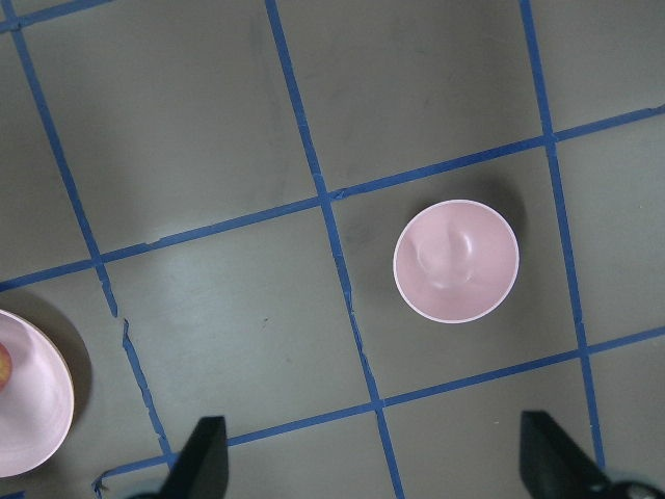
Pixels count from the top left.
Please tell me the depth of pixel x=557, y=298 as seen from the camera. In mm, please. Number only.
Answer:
526
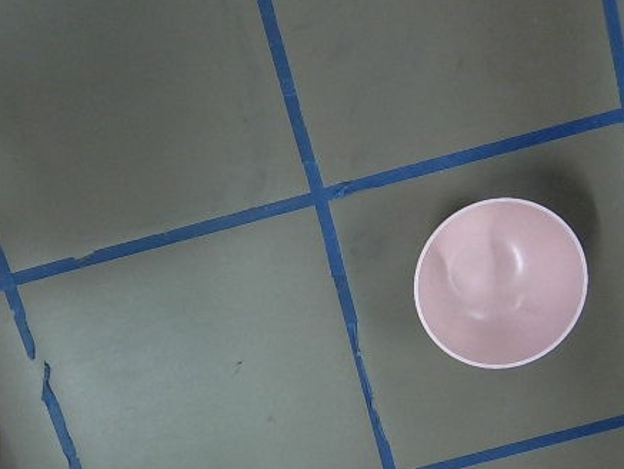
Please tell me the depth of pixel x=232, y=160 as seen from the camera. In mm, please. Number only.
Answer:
494
